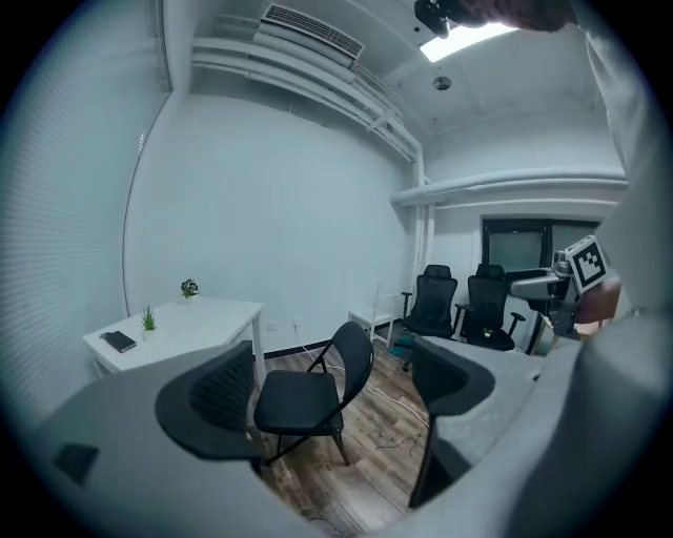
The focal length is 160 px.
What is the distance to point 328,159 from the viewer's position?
65.23 inches

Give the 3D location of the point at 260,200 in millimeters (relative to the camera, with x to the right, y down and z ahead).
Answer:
(-680, -612, 1322)

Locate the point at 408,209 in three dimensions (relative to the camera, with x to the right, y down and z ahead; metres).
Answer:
(1.307, -1.002, 2.551)

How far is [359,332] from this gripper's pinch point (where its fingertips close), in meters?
0.651

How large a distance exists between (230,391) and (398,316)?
298.2 cm

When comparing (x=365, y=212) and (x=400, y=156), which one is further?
(x=400, y=156)

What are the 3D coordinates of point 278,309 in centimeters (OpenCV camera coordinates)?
(-55.5, 42.8, 149.6)

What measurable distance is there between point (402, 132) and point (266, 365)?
10.398ft

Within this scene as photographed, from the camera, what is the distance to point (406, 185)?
2.492m

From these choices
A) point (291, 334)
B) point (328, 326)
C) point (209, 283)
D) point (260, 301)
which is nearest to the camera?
point (209, 283)

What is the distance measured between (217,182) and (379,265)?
2.138 metres

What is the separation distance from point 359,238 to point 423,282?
105.9cm

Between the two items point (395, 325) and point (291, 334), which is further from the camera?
point (395, 325)

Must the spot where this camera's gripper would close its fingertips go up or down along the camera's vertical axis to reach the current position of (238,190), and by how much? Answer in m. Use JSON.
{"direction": "up", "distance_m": 0.728}

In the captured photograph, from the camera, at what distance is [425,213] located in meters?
2.156

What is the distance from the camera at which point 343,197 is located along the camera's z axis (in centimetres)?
181.3

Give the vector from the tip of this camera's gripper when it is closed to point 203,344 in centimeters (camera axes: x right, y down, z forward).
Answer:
(-48.8, 23.3, 34.0)

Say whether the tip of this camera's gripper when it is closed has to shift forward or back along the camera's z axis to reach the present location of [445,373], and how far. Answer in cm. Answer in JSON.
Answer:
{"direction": "back", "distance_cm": 6.0}

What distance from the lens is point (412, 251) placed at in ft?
8.290

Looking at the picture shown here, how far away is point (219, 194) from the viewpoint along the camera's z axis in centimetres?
112.1

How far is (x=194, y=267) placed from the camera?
3.488ft

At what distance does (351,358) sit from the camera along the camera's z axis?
0.618 metres

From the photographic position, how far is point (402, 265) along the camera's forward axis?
2.557 m

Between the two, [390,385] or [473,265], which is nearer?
[390,385]

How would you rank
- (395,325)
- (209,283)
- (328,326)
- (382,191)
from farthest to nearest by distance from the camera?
1. (395,325)
2. (382,191)
3. (328,326)
4. (209,283)

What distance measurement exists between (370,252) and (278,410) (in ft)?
6.357

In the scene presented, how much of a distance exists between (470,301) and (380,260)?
1.293 metres
